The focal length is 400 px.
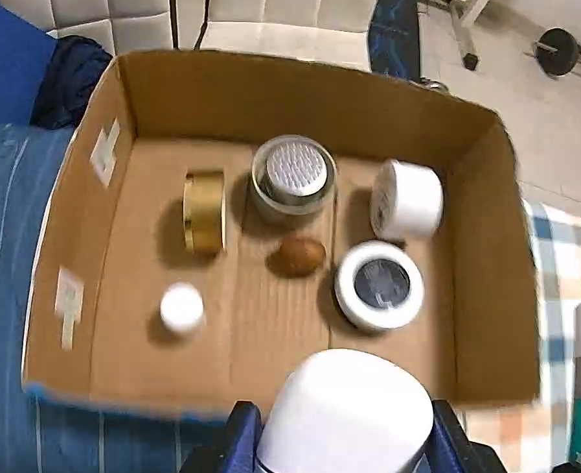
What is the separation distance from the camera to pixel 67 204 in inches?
9.38

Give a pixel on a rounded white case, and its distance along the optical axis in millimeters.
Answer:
(347, 440), 85 millimeters

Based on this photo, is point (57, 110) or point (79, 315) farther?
point (57, 110)

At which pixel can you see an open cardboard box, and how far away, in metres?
(271, 91), 0.311 metres

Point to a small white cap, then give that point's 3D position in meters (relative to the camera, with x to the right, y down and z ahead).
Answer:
(182, 309), at (-0.074, 0.047, 0.262)

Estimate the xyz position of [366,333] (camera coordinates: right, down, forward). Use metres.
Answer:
(0.062, 0.080, 0.318)

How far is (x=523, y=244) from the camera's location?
0.260 meters

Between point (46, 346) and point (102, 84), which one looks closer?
point (46, 346)

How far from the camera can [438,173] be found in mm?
388

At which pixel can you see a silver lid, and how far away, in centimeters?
(293, 179), 30.3 centimeters

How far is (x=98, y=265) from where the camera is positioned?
294mm

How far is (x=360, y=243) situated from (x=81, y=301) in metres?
0.236

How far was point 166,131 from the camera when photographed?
1.162 feet

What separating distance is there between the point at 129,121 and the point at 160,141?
3.8 centimetres

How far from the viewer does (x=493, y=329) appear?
0.278 meters

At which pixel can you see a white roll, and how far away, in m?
(408,198), 0.297 m

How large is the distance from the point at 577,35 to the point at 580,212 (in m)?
1.252

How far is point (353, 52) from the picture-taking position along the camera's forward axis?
0.874 meters

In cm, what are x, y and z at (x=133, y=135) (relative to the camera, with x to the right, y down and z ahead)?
(-14.8, -9.8, 34.7)

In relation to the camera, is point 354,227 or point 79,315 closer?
point 79,315

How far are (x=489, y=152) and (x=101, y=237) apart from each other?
0.333m

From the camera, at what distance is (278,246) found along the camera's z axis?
329mm

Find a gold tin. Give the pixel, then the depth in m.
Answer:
[203, 210], 0.272 m
